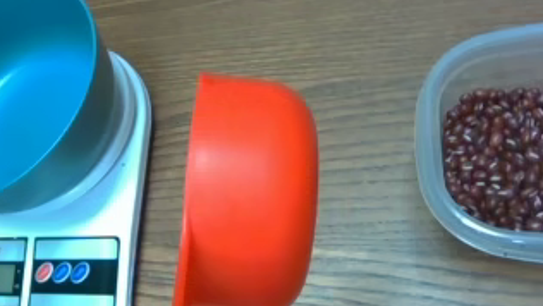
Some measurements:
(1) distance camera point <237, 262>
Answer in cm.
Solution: Its depth is about 10.3 cm.
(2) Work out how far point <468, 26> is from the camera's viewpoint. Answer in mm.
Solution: Around 396 mm.
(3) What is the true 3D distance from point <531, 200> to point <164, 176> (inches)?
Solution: They're about 9.0 in apart.
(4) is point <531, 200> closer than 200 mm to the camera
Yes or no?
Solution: No.
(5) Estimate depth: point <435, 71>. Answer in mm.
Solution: Looks like 301 mm.
